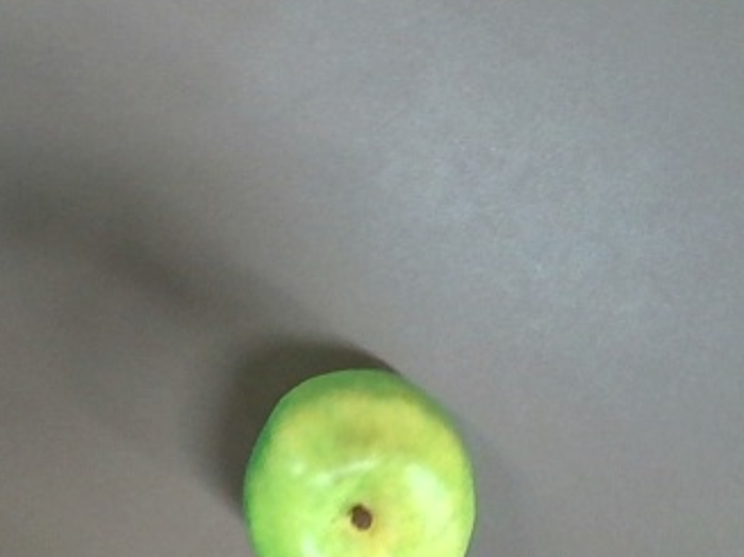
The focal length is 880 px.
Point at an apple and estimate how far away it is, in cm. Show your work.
Location: (360, 496)
Opposite edges: (244, 495), (474, 495)
Size in the image = 474 - 244 = 230 px
Physical size ≈ 6.9 cm
Depth = focal length · physical size / size in the image = 880 · 6.9 / 230 = 26.4 cm
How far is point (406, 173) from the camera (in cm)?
31.5
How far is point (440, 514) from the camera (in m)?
0.257
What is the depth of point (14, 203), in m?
0.314
